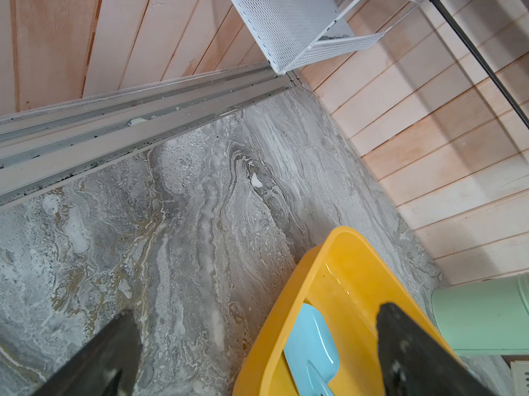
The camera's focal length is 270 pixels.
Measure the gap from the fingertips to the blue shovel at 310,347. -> 8.8 inches.
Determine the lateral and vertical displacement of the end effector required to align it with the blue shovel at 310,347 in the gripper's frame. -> 2.0 inches to the right, 7.6 inches down.
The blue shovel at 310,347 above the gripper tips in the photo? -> No.
